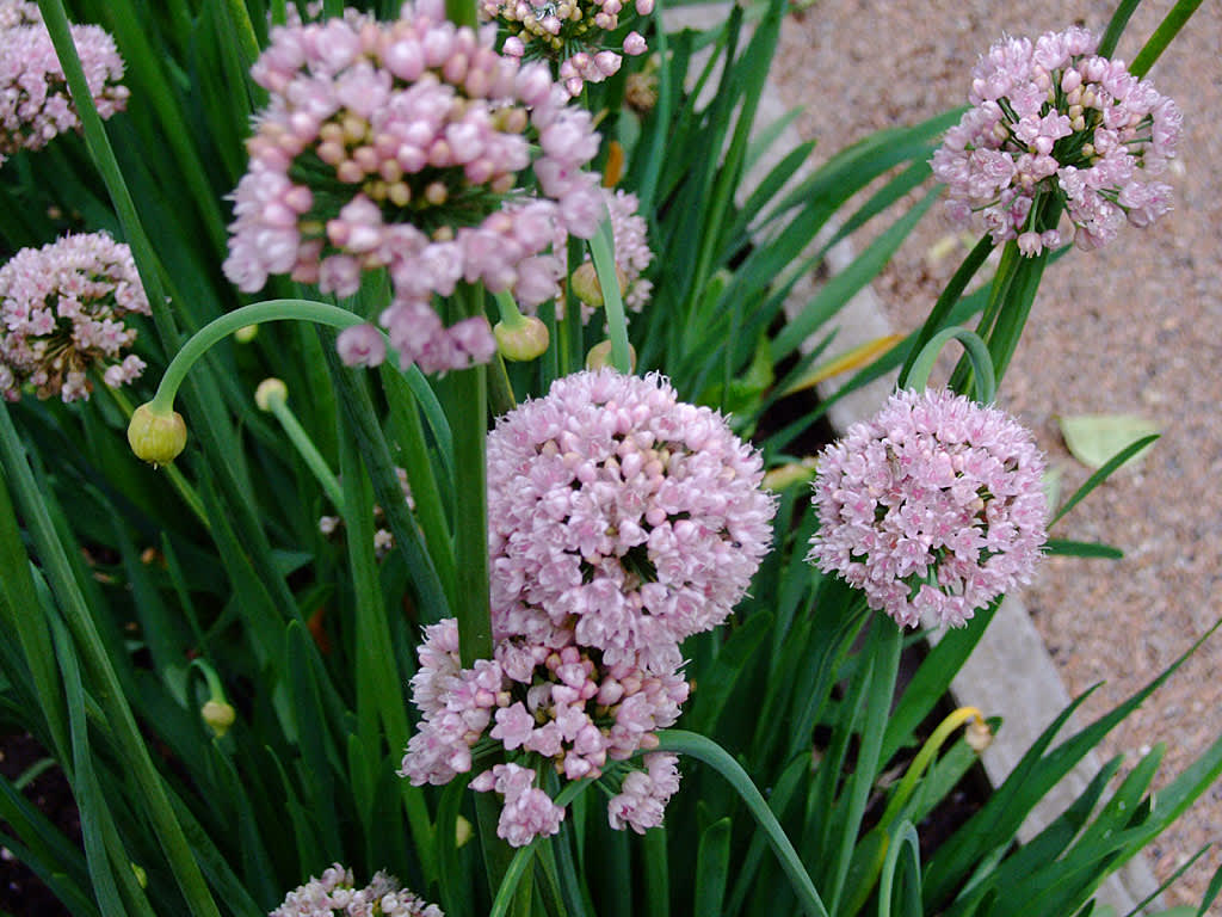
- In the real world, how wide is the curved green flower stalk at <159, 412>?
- 0.3 cm
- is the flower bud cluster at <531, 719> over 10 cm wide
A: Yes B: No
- B
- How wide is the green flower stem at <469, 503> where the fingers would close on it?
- 0.4 cm
